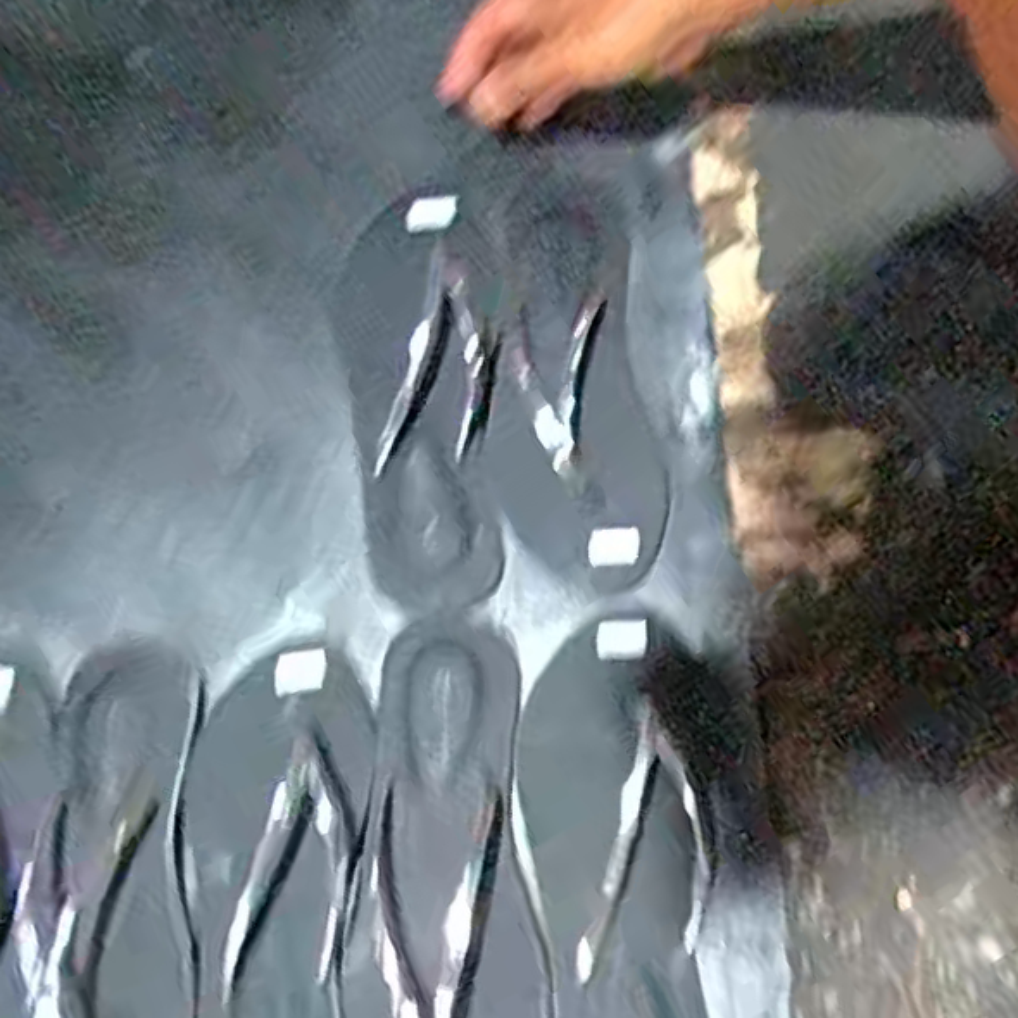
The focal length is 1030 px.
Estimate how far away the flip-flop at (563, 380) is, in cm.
57.7
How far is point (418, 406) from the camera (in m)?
0.549
